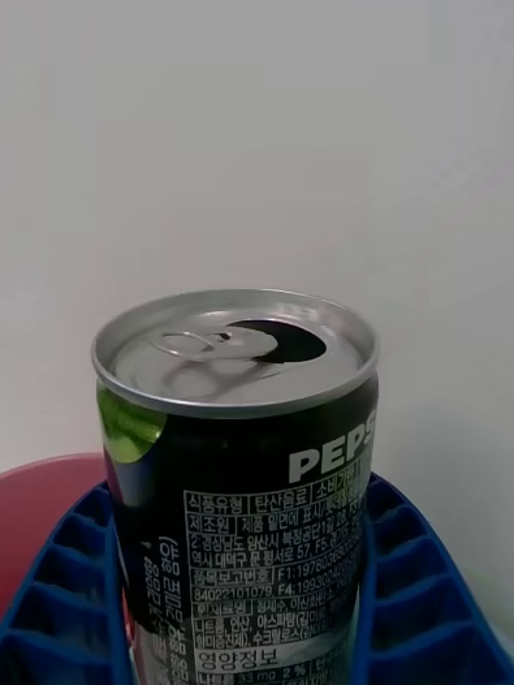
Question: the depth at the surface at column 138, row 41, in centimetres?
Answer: Relative to the camera, the surface at column 138, row 41 sits at a depth of 23.1 cm.

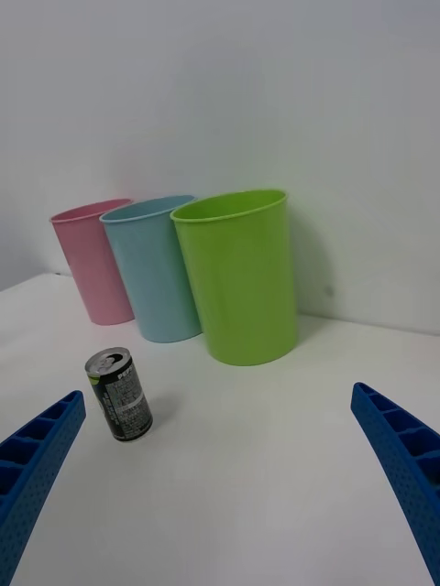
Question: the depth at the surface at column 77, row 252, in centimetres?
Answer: Relative to the camera, the surface at column 77, row 252 sits at a depth of 65.6 cm.

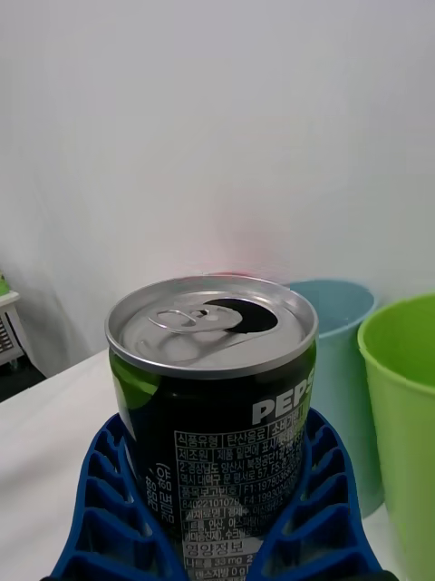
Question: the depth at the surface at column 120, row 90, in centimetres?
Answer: Relative to the camera, the surface at column 120, row 90 sits at a depth of 61.9 cm.

